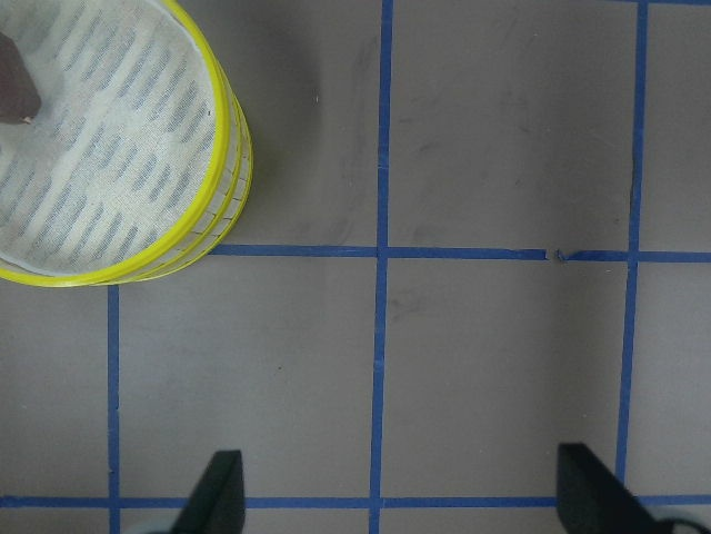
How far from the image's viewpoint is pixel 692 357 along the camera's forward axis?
19.34 inches

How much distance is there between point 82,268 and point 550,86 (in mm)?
420

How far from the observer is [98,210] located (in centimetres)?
37.1

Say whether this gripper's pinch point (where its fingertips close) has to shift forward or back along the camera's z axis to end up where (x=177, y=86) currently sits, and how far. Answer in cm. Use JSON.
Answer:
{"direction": "forward", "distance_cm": 21.0}

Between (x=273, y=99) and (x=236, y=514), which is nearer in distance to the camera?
(x=236, y=514)

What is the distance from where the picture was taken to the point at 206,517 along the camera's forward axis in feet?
0.364

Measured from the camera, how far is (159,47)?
0.367m

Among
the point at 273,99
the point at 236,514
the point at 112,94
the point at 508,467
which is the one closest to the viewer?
the point at 236,514

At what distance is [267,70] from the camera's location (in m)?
0.457

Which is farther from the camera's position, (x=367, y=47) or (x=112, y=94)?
(x=367, y=47)

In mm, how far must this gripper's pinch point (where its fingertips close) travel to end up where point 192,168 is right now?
283

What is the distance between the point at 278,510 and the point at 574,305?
1.115 feet

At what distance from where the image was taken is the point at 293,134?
461 mm

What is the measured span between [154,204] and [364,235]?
0.182m

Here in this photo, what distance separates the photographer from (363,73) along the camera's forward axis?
0.460m

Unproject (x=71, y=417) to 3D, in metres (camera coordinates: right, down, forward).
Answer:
(-0.267, 0.142, 0.470)

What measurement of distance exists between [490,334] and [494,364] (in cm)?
2.9

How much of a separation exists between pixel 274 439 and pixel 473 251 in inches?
10.04

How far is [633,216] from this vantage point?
18.88 inches

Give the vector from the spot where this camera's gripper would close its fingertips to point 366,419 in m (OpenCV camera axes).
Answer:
(-0.007, 0.087, 0.322)

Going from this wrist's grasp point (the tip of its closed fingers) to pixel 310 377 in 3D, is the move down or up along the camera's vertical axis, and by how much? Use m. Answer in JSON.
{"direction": "down", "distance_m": 0.046}

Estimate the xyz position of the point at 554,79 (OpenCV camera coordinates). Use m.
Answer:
(0.176, -0.168, 0.468)

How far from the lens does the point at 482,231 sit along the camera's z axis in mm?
475

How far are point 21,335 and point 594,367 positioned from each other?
1.745 feet

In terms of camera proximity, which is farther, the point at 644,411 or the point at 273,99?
the point at 644,411

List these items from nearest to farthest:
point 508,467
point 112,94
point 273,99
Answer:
1. point 112,94
2. point 273,99
3. point 508,467

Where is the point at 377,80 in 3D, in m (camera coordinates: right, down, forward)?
(0.013, -0.164, 0.461)
